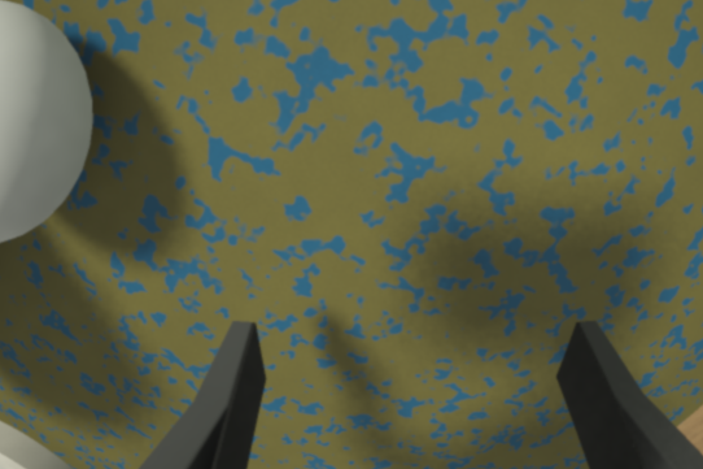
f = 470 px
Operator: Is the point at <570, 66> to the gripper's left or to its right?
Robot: Right
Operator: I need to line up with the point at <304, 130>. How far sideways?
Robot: Left 2.3 cm
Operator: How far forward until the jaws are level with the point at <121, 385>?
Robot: 3.2 cm
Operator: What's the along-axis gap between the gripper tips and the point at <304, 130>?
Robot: 2.9 cm
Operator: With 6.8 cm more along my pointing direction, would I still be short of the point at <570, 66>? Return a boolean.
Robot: False
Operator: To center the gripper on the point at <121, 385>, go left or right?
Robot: Left
